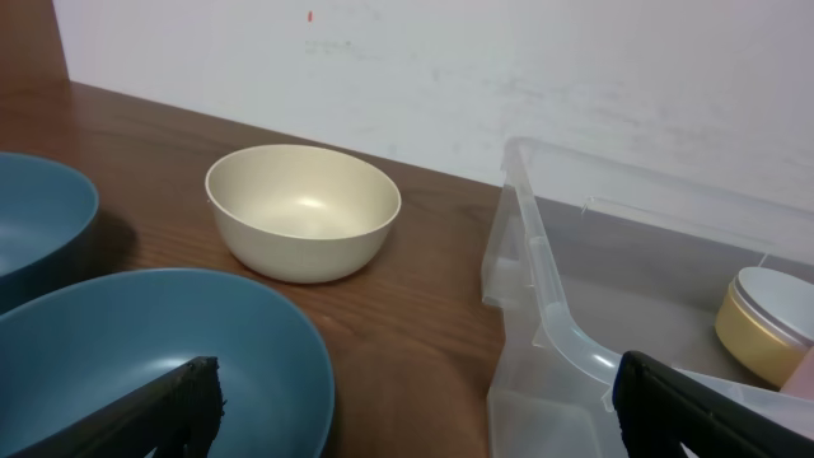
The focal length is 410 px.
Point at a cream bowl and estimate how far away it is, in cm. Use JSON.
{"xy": [307, 204], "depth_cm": 43.8}
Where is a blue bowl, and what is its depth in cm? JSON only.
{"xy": [99, 336], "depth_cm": 24.1}
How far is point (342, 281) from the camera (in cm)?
36.6
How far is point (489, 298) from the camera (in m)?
0.385
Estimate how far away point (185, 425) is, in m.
0.081
